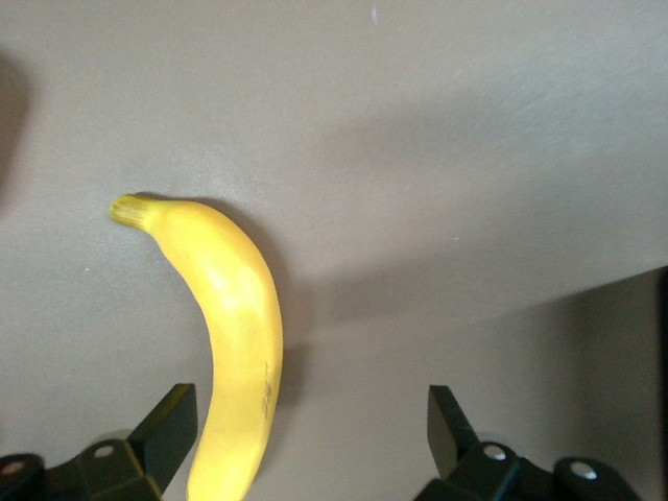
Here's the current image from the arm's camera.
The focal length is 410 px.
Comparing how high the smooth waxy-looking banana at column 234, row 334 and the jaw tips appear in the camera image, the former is higher.
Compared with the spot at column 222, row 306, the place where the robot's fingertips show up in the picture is lower.
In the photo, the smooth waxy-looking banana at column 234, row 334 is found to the left of the gripper.
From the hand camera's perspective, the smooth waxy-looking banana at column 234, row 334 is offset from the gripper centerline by 19 mm up.
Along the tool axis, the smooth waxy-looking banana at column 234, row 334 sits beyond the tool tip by 38 mm.
